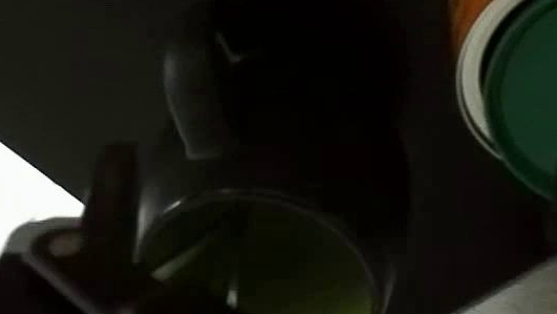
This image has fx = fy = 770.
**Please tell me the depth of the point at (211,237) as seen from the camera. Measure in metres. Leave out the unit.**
0.255

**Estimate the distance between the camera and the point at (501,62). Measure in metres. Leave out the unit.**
0.249

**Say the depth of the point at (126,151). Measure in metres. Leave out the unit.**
0.148

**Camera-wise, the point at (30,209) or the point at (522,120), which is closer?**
point at (522,120)

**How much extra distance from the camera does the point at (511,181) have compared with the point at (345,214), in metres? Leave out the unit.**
0.115

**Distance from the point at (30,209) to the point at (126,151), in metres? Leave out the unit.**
0.893

